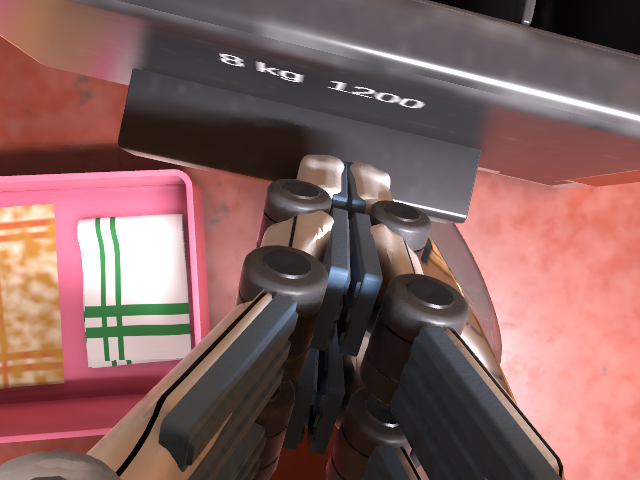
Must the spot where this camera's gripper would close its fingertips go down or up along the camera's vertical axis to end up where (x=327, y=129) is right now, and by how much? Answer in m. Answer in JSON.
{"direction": "up", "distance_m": 0.043}

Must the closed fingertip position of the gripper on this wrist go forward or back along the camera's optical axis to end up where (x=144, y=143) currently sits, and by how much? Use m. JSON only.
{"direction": "forward", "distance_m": 0.030}

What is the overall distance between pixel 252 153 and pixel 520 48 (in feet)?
0.29

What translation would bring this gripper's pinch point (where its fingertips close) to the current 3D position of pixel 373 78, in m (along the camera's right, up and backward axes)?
(0.011, 0.045, 0.015)

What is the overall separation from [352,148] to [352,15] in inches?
2.47

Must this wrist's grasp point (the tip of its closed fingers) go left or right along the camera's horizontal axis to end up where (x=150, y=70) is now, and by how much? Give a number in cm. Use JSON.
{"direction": "left", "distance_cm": 5.6}

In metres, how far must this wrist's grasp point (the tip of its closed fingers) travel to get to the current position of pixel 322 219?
0.04

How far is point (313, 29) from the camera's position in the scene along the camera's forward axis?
0.411 feet

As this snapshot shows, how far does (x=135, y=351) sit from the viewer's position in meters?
0.92

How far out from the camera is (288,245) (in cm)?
10.6

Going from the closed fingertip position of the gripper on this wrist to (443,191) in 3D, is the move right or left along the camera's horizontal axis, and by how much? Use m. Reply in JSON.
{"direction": "right", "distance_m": 0.041}

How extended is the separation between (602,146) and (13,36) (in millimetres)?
178

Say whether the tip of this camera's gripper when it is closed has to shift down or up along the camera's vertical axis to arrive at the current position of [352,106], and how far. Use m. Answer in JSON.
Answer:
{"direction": "up", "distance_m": 0.047}

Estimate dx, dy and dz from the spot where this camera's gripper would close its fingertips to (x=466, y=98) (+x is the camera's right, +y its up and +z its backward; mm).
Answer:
(34, 41, 14)

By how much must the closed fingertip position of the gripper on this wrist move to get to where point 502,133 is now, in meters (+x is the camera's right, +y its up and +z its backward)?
(0.051, 0.037, -0.011)

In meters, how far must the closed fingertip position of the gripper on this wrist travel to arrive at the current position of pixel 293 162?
0.05

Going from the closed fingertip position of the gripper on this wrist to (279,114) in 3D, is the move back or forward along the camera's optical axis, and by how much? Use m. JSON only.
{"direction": "forward", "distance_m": 0.034}

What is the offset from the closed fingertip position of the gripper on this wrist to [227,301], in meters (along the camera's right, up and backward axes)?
(-0.161, -0.100, -0.795)

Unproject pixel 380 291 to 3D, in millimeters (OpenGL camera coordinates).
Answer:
(12, -10, -111)

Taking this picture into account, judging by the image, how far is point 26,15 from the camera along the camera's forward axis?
0.14 m
